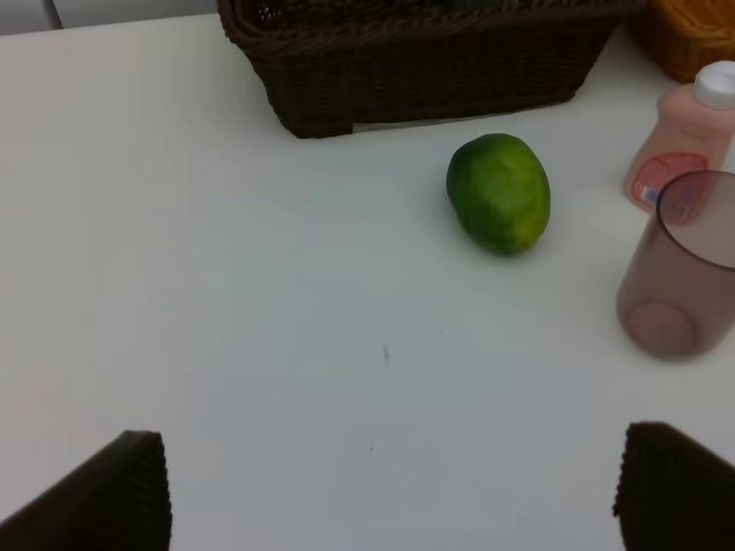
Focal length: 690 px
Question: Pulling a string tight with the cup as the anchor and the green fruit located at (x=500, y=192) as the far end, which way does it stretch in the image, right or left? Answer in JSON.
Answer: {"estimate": "left"}

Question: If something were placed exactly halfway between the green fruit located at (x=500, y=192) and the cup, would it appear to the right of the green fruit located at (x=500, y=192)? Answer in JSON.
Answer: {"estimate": "yes"}

